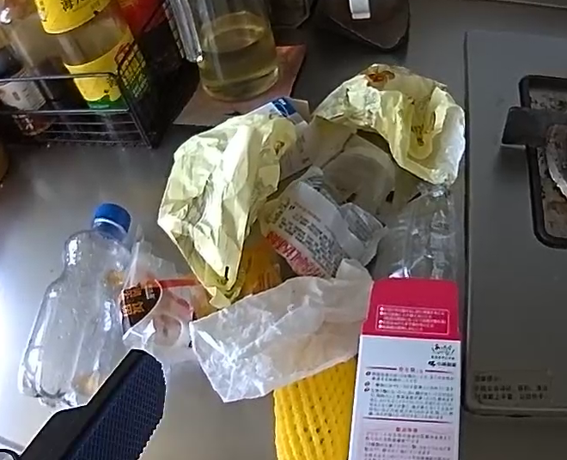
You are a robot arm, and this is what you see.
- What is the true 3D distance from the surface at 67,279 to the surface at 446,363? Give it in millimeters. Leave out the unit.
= 262
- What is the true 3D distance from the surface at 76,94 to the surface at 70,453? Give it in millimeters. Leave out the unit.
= 447
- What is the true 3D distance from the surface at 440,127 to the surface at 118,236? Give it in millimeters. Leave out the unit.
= 263
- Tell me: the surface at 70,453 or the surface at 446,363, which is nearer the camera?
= surface at 70,453
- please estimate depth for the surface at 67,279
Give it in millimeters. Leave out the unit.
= 358
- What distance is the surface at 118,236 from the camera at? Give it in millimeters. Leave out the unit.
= 401
